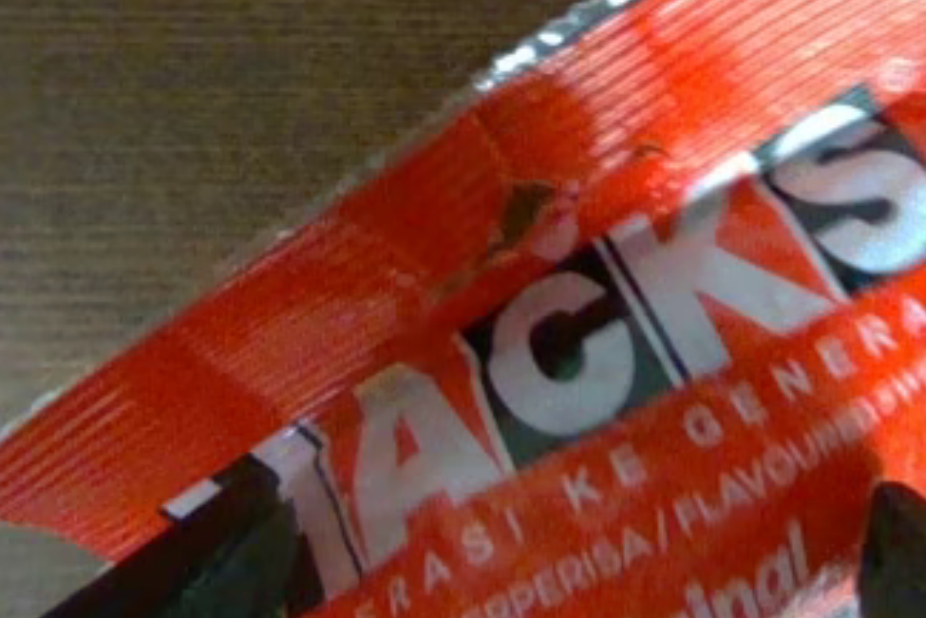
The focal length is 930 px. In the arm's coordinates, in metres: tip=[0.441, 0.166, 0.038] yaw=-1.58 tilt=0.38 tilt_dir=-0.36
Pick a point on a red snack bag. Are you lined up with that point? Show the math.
Red snack bag: pixel (582, 365)
Spot straight below the gripper: (568, 528)
Offset right in the image ≈ 0.002 m
Offset up in the image ≈ 0.018 m
Image right, in the arm's axes = (cos(yaw), sin(yaw)) = (cos(-1.58), sin(-1.58)) = (-0.009, -1.000)
Image up, in the arm's axes = (-sin(yaw), cos(yaw)) = (1.000, -0.009)
Move = offset right × image right + offset up × image up = 0.002 × (-0.009, -1.000) + 0.018 × (1.000, -0.009) = (0.018, -0.002) m
Goal = tip + move = (0.441, 0.166) + (0.018, -0.002) = (0.459, 0.164) m
Length of the move = √(0.018² + (-0.002)²) = 0.018 m
Lined up (within 0.02 m)? 0.018 < 0.02, so yes
